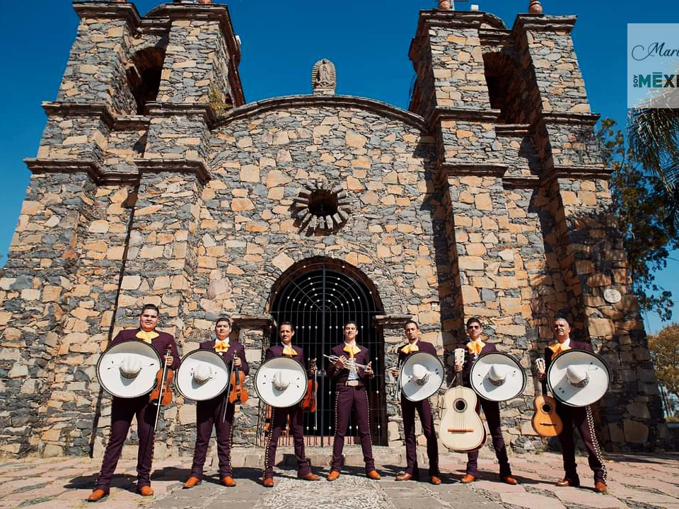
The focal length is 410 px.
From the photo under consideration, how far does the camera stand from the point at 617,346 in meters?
7.04

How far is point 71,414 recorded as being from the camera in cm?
684

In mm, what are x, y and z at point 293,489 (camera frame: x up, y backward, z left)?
(-2300, -4043, 444)

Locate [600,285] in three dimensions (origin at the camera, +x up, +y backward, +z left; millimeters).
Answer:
(-555, -7320, -4717)

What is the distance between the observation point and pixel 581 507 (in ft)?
10.9

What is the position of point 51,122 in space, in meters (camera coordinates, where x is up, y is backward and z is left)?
(2.65, -8.43, 5.79)

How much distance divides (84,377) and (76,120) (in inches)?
201

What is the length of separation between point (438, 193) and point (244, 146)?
162 inches

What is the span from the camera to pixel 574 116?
8.54 metres

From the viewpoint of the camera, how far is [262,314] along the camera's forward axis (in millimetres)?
7235

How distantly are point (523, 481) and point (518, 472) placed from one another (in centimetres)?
56

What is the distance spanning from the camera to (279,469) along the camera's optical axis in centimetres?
516

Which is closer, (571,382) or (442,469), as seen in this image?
(571,382)

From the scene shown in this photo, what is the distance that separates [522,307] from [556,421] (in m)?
3.63

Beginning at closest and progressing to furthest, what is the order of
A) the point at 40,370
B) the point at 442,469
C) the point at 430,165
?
the point at 442,469 < the point at 40,370 < the point at 430,165

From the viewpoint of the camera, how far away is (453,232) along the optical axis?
24.8ft

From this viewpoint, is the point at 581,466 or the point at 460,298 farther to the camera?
the point at 460,298

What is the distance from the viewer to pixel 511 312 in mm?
6973

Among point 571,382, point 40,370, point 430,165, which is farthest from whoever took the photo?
point 430,165

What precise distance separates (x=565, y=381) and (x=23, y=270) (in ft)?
27.9

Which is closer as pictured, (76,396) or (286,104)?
(76,396)

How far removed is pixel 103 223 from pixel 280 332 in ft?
17.3

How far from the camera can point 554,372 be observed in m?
4.14
